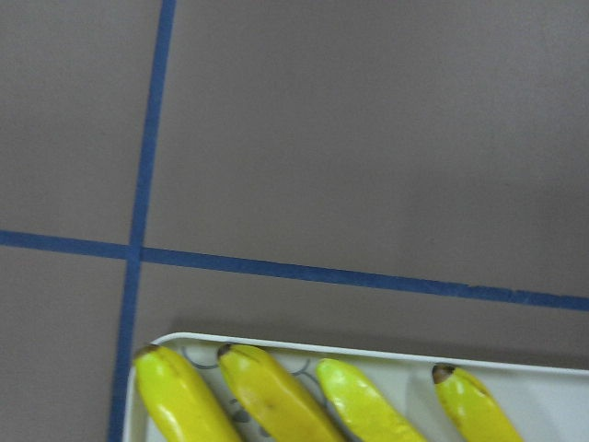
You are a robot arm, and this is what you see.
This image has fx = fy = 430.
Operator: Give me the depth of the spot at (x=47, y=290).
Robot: About 27 cm.
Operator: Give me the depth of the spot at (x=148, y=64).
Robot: About 29 cm.
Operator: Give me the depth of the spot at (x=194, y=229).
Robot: About 28 cm.
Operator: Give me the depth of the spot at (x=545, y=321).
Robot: About 30 cm.
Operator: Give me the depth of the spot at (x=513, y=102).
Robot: About 31 cm.
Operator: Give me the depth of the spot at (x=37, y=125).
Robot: About 28 cm.
